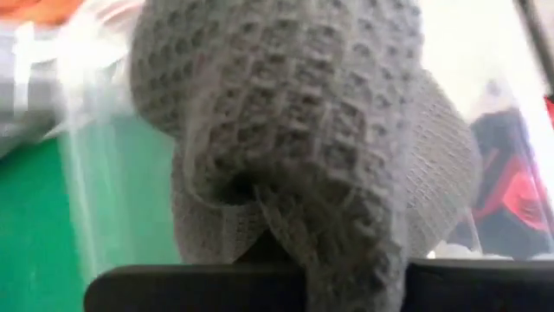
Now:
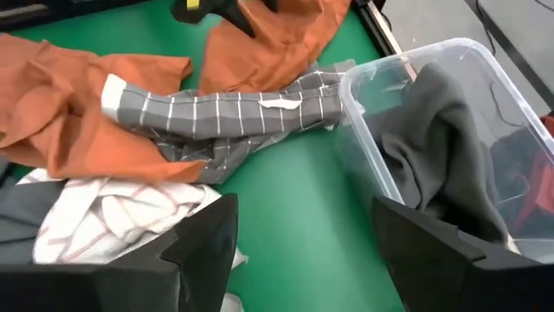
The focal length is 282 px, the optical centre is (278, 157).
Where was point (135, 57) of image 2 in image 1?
out of view
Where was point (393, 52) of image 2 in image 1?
out of view
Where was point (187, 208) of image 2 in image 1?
out of view
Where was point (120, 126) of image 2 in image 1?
out of view
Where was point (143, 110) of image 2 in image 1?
out of view
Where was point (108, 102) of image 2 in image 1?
out of view
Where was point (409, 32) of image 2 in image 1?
out of view
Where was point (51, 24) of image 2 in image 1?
out of view
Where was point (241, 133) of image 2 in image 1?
out of view
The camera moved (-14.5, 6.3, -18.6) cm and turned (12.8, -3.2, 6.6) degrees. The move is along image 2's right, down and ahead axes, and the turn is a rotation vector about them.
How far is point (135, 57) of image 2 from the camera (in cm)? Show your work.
Same point in image 1: out of view, so can't triangulate
Depth ~ 45.6 cm
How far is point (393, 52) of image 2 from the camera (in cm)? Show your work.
Same point in image 1: out of view, so can't triangulate
Depth ~ 48.4 cm
